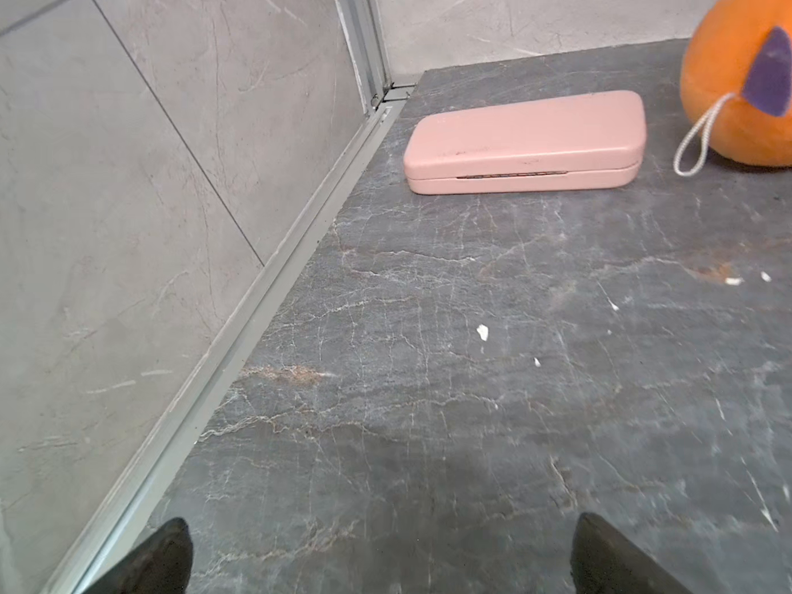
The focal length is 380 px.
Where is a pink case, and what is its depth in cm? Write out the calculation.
Pixel: (524, 138)
Endpoints: (520, 102), (530, 191)
Span in the image = √((530 - 520)² + (191 - 102)²) = 90 px
True span ≈ 6.8 cm
Distance = focal length × true span / span in the image = 380 × 6.8 / 90 = 28.7 cm
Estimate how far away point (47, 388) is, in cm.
23.6
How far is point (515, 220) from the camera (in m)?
0.27
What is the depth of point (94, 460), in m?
0.26
